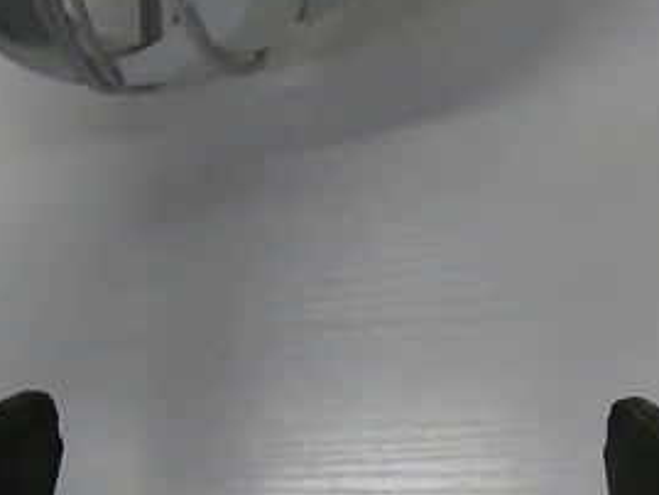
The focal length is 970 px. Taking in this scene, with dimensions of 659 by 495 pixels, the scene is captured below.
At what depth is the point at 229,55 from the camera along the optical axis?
318 mm

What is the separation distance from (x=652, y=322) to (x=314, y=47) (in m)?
0.172

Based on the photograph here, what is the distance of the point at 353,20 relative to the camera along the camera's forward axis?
388mm

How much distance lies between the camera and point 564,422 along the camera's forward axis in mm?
316

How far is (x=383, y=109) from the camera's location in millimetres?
373

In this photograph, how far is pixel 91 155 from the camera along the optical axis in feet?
1.358

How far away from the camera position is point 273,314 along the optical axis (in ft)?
1.195

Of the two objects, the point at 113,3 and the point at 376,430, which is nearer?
the point at 376,430

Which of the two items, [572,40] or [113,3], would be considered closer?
[572,40]

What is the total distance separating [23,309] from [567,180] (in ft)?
0.744

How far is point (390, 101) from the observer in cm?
37.3

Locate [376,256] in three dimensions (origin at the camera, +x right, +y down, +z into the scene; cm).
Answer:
(1.7, 0.3, 35.7)

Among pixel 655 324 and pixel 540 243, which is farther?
pixel 540 243

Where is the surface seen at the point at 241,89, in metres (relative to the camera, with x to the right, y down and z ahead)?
(-0.036, -0.064, 0.398)

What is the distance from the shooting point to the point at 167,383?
37.1 centimetres

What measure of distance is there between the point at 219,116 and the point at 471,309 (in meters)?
0.135

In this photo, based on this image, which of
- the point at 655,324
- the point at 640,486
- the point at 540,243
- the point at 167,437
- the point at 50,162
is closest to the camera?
the point at 640,486

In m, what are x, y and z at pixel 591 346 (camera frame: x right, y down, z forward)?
(0.088, 0.033, 0.320)

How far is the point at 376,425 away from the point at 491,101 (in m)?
0.126

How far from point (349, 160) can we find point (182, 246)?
0.246ft

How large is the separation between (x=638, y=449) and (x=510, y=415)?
0.645 ft

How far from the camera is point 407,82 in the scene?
0.372m

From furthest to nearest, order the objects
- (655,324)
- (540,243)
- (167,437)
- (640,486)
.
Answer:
1. (167,437)
2. (540,243)
3. (655,324)
4. (640,486)
